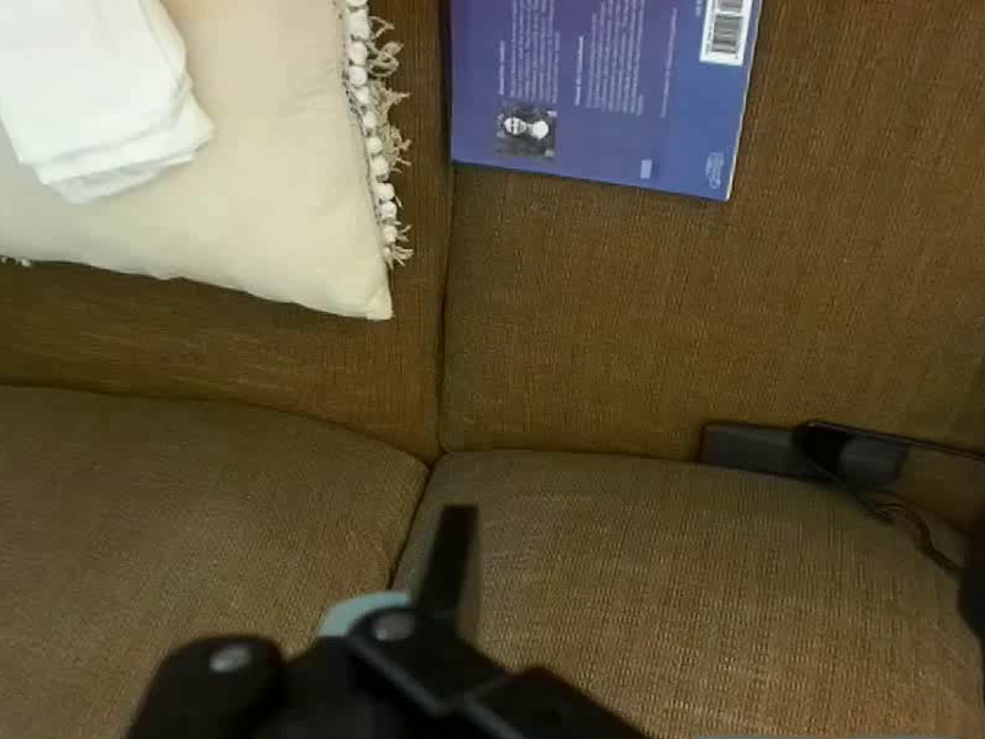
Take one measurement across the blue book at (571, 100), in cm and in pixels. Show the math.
True size ≈ 23.3 cm
Edges: (449, 100), (746, 100)
Size in pixels = 746 - 449 = 297 px
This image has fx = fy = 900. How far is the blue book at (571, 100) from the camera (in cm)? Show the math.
Depth = focal length × true size / size in pixels = 900 × 23.3 / 297 = 70.6 cm
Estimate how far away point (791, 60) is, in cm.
64.4
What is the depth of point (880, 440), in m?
0.788
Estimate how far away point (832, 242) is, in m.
0.708
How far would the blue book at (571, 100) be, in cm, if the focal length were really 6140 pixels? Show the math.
Depth = focal length × true size / size in pixels = 6140 × 23.3 / 297 = 481.7 cm
